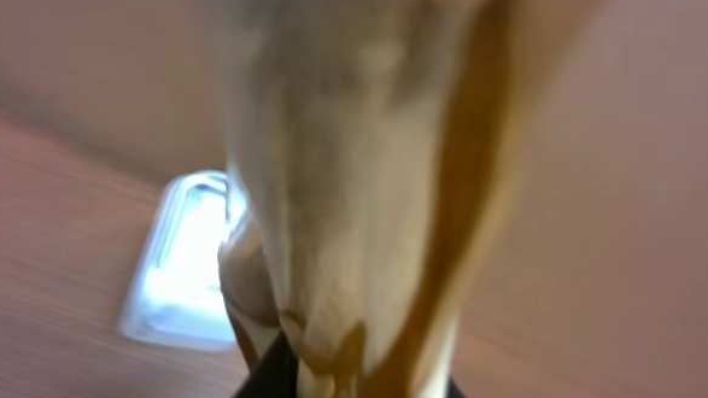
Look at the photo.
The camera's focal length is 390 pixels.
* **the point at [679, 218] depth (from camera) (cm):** 36.3
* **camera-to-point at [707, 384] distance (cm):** 54.7
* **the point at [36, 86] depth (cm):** 35.0
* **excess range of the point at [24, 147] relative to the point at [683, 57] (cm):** 9.0
